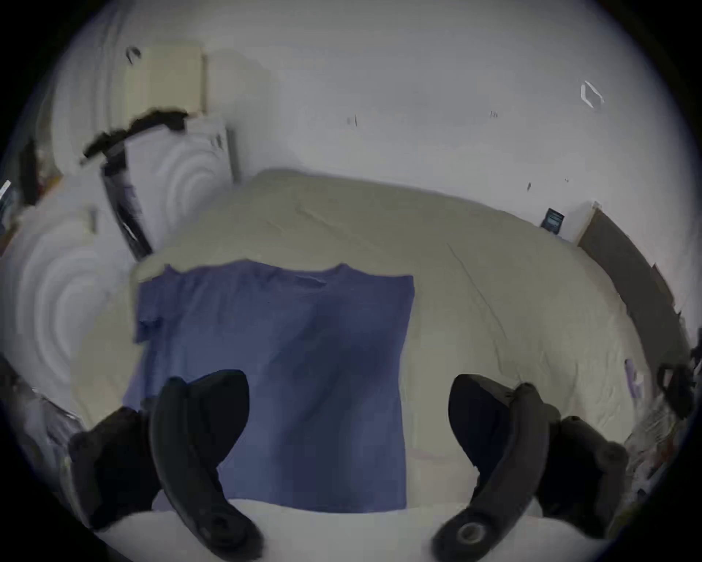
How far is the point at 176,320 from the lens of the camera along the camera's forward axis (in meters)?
0.273

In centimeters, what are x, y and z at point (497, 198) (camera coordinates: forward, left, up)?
(83.7, -74.5, 42.5)

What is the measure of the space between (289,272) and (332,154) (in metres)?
0.760

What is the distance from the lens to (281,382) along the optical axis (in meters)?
0.237

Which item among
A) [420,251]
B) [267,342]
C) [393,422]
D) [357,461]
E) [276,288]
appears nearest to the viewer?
[357,461]

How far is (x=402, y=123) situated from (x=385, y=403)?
98.3 cm

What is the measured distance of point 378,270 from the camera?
0.398m

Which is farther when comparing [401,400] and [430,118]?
[430,118]

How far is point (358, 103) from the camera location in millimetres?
678

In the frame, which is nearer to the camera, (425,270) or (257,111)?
(425,270)

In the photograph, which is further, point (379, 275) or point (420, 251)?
point (420, 251)

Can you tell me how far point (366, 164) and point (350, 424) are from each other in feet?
3.211

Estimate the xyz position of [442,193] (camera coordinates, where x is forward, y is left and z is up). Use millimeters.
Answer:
(826, -413, 398)

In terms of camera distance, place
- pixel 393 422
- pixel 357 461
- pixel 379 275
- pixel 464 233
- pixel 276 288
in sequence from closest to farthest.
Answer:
pixel 357 461
pixel 393 422
pixel 276 288
pixel 379 275
pixel 464 233

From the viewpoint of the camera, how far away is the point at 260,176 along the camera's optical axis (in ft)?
2.560

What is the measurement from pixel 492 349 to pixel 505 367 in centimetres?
4.2

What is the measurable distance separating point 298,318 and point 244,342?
0.300ft

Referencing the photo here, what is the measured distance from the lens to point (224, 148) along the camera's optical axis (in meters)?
0.710

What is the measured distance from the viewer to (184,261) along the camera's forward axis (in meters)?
0.375

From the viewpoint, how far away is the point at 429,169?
0.831 metres

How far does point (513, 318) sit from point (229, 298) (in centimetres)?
54.7

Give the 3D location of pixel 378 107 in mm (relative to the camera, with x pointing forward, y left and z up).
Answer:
(677, -116, 749)

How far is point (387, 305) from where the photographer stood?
0.337 meters
